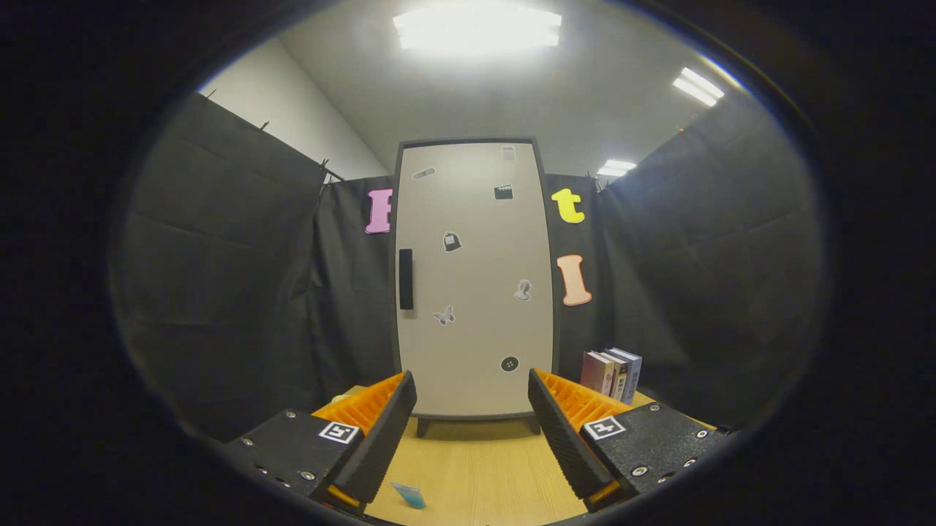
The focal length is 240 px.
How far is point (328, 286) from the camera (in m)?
1.157
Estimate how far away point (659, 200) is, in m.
0.728
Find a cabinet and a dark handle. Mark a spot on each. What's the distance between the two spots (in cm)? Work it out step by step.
Cabinet: at (475, 277), depth: about 51.0 cm
Dark handle: at (406, 278), depth: about 49.7 cm
Offset across the image: about 14.8 cm
Depth offset = 51.0 - 49.7 = 1.3 cm
Distance = sqrt(offset across the image^2 + depth offset^2) = sqrt(14.8^2 + 1.3^2) = 14.9 cm
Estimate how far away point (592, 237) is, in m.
1.187
